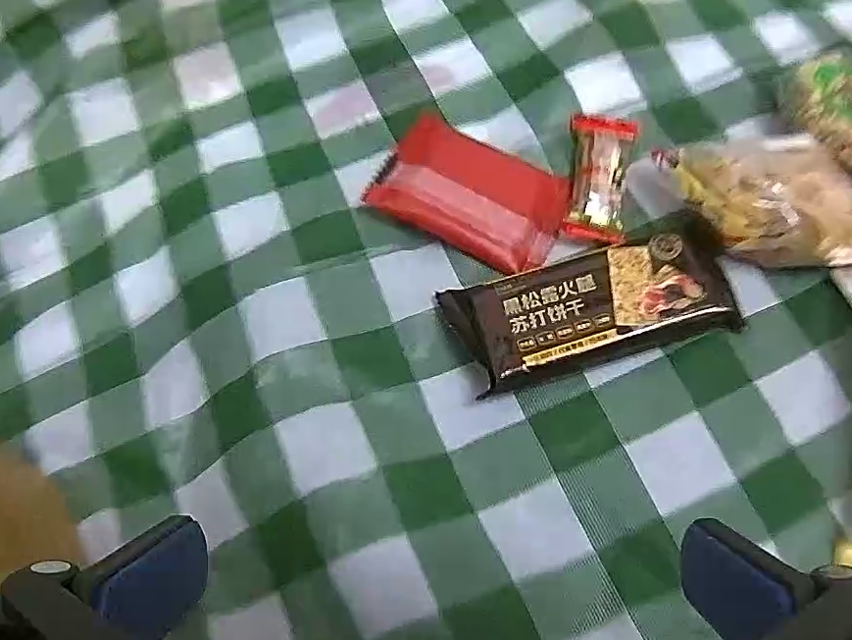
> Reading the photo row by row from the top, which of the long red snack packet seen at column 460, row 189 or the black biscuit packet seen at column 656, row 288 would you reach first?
the long red snack packet
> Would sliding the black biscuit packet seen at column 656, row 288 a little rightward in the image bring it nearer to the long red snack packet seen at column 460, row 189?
no
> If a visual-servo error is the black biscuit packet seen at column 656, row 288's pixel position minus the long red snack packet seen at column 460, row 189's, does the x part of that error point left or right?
right
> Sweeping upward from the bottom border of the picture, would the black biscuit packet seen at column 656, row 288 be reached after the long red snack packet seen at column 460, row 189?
no
